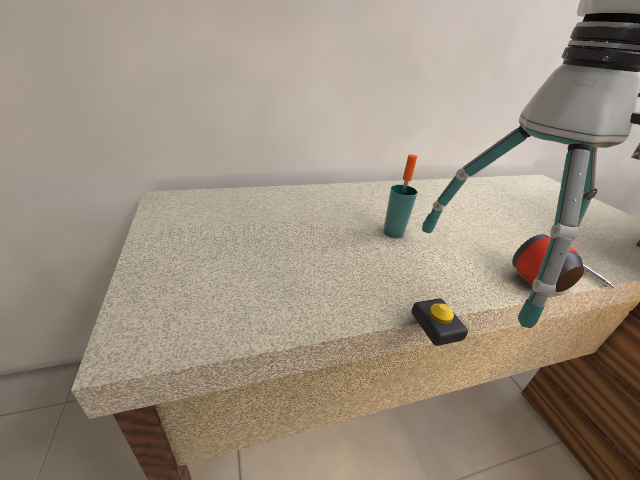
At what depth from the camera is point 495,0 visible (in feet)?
3.25

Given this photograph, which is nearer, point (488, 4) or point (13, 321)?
point (488, 4)

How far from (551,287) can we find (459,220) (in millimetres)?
731

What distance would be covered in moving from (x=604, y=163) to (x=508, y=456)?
1.45 m

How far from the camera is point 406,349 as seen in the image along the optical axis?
63.9cm

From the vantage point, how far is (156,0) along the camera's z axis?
764 mm

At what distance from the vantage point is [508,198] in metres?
1.14

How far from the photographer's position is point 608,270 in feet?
2.64

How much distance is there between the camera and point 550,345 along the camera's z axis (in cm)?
91.9

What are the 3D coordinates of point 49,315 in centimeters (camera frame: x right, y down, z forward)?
(-99.1, 27.7, 115.0)

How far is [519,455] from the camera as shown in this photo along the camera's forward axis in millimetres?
1147

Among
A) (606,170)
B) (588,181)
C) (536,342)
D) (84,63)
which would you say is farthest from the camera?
(606,170)

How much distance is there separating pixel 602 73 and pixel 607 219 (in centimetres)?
110.9

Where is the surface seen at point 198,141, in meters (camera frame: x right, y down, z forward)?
(-0.375, -0.304, 0.968)

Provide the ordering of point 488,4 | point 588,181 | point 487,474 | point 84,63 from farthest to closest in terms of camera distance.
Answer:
1. point 487,474
2. point 488,4
3. point 84,63
4. point 588,181

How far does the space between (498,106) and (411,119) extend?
373mm

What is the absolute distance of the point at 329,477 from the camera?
3.416ft

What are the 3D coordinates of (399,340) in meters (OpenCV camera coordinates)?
(0.155, 0.196, 0.612)

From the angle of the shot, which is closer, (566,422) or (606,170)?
(566,422)

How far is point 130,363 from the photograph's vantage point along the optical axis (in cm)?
48.0

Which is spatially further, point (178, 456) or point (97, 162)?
point (97, 162)

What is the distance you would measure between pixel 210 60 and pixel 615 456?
5.765 ft

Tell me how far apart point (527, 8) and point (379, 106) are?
570mm
